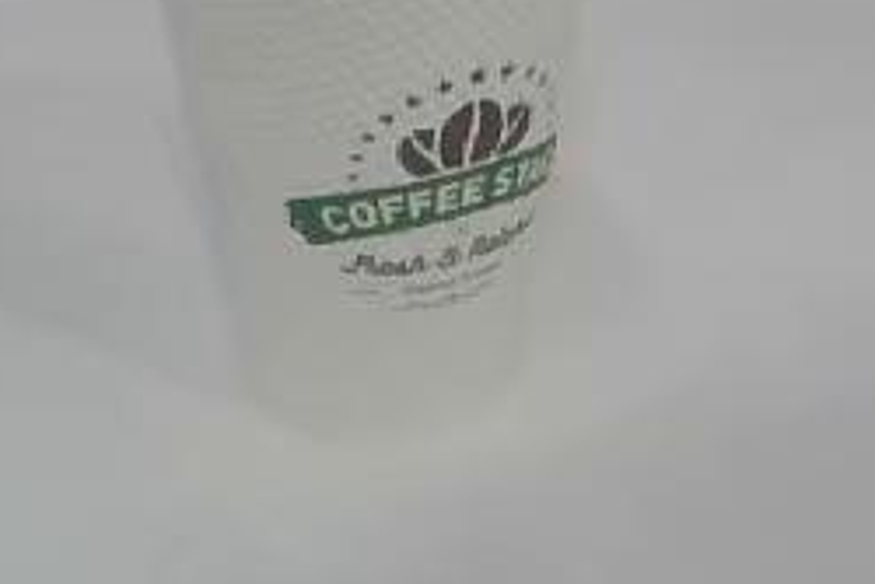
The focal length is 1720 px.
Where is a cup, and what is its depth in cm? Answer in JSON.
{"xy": [376, 64], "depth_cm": 27.8}
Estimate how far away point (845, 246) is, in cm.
40.0
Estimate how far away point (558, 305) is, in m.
0.382
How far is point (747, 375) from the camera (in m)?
0.362
